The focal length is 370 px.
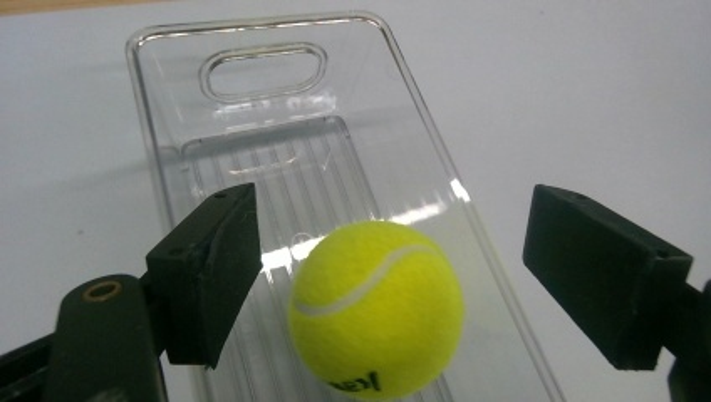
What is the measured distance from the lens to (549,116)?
0.27 metres

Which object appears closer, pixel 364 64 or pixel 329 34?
pixel 329 34

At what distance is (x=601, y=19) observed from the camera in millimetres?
321

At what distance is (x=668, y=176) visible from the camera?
270mm

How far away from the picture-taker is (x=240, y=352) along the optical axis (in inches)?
6.74

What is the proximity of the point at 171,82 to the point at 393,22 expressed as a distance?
0.557 feet

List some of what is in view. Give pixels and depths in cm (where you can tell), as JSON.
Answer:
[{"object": "yellow-green tennis ball", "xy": [376, 307]}, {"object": "handle cut-out", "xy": [264, 74], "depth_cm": 22.4}, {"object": "clear plastic tray", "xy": [168, 101]}]

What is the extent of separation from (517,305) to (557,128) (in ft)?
0.45

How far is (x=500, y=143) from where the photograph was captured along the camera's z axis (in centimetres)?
24.5

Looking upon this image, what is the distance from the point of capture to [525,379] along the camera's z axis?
0.19 metres

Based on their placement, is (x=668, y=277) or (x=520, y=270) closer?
(x=668, y=277)

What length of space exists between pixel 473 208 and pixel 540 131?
88 mm

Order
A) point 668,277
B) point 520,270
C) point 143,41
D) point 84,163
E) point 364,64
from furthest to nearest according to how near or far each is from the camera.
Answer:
point 364,64 > point 520,270 > point 84,163 > point 143,41 > point 668,277

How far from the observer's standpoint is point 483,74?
265mm

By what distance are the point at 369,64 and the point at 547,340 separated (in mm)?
201

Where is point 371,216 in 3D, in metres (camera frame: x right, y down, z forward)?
(0.009, 0.009, 0.209)

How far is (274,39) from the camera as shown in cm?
15.2

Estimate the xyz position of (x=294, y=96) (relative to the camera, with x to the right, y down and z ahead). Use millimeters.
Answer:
(-38, -65, 223)
